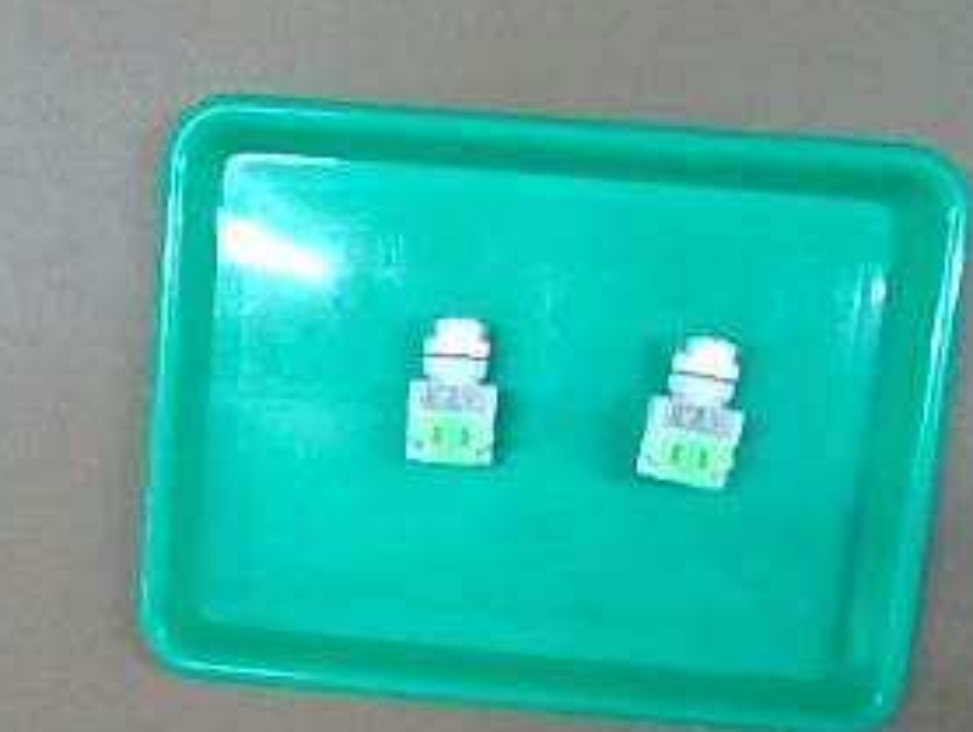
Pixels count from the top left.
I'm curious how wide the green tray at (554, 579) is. 13.3 in
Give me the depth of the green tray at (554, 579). Approximately 24.3 in.
